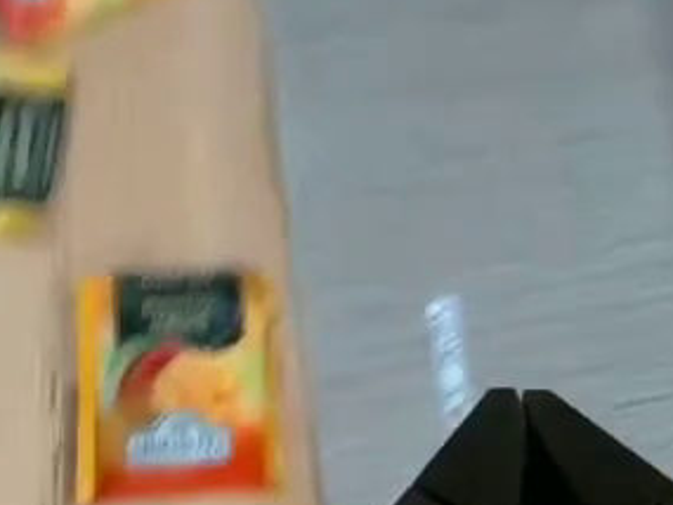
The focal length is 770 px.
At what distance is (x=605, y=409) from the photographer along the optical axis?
25.5cm

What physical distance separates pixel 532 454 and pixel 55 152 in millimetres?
247

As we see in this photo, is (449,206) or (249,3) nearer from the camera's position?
(449,206)

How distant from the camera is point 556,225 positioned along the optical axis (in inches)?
10.71

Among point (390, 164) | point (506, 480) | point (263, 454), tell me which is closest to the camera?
point (506, 480)

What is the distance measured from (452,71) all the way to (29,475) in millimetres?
202

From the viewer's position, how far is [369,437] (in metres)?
0.259

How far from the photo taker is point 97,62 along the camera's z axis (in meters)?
0.298

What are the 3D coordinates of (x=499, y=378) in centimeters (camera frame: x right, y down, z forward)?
(5.7, 4.4, 26.1)

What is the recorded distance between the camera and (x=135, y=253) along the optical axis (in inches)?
11.04

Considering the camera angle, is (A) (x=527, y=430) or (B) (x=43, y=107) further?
(B) (x=43, y=107)

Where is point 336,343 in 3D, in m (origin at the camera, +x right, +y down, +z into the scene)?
(0.001, 0.032, 0.268)

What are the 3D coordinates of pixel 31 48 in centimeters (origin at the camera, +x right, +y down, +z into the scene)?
(-10.8, -7.3, 29.9)

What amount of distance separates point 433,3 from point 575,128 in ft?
0.238

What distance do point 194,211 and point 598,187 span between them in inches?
5.75

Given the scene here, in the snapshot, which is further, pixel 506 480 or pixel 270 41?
pixel 270 41

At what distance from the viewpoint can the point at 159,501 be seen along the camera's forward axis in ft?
0.852

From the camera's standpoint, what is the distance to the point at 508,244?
27.2cm

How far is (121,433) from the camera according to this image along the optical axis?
0.262 m

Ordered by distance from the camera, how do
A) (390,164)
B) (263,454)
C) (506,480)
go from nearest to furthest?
(506,480), (263,454), (390,164)

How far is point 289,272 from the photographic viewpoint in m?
0.275

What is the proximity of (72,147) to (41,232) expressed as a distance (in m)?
0.032

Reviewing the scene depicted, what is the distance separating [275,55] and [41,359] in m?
0.135
